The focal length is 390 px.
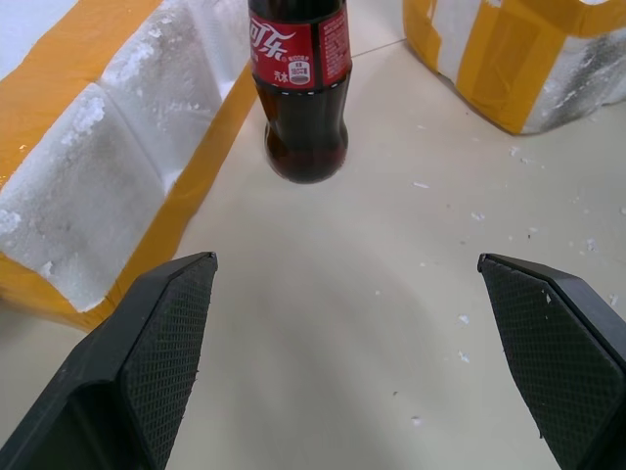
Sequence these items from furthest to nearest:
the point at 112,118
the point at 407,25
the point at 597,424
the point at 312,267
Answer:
the point at 407,25 → the point at 312,267 → the point at 112,118 → the point at 597,424

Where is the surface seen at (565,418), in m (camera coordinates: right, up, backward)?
(0.046, -0.033, -0.069)

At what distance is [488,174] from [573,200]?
0.051 meters

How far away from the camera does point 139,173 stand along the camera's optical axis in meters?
0.188

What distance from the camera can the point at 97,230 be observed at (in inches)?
6.54

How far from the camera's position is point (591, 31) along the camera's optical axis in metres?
0.205

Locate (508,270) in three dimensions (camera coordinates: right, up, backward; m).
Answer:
(0.046, -0.008, -0.090)

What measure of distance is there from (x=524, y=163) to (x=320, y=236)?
5.53 inches

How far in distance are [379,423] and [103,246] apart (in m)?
0.147

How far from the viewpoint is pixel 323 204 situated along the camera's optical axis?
234mm

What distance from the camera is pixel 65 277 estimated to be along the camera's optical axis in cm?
15.1

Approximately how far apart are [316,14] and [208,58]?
80 millimetres

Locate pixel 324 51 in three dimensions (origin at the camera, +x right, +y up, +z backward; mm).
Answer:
(5, 88, -181)

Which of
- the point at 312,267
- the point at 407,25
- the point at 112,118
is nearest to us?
the point at 112,118

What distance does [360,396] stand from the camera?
0.180 m

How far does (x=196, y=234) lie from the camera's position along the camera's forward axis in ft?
0.747

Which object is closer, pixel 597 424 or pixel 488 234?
pixel 597 424

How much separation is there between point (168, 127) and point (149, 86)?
2.5 cm

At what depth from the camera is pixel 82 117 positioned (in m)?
0.153

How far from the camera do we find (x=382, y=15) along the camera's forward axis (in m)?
0.345

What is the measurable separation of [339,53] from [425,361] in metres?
0.156

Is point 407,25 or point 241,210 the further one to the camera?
point 407,25

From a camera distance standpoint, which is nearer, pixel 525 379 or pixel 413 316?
pixel 525 379
